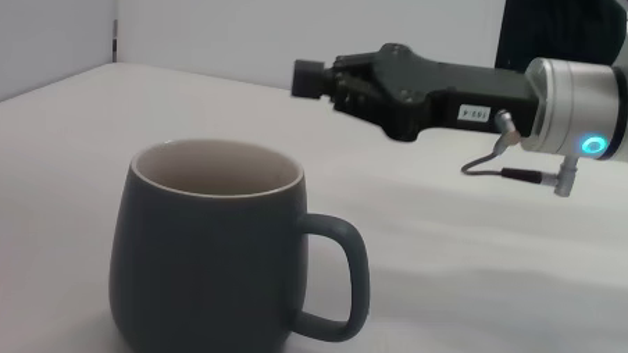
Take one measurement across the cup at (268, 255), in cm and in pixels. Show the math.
Physical size ≈ 11.6 cm
Edge pixels: (111, 255), (366, 255)
Size in pixels = 366 - 111 = 255 px
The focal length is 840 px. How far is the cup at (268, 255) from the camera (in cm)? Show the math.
Distance from the camera = focal length · physical size / size in pixels = 840 · 11.6 / 255 = 38.2 cm
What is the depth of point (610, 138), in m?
0.456
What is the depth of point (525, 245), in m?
0.563
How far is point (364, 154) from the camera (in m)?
0.704
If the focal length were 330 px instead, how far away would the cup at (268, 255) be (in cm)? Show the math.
Distance from the camera = focal length · physical size / size in pixels = 330 · 11.6 / 255 = 15.0 cm
